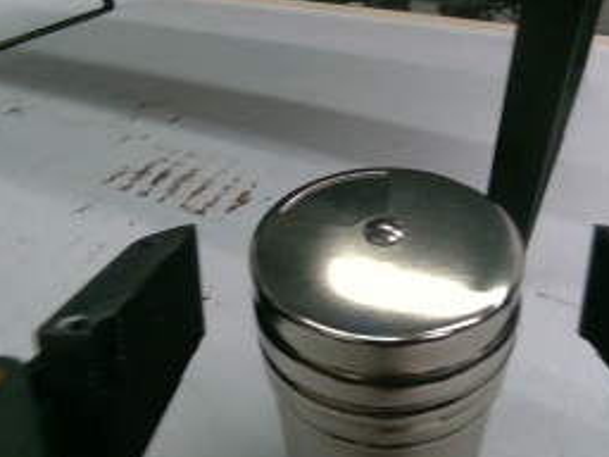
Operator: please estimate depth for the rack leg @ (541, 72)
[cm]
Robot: approximately 12.6 cm
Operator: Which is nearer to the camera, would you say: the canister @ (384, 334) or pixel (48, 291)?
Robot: the canister @ (384, 334)
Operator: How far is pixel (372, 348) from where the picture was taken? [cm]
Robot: approximately 6.2 cm
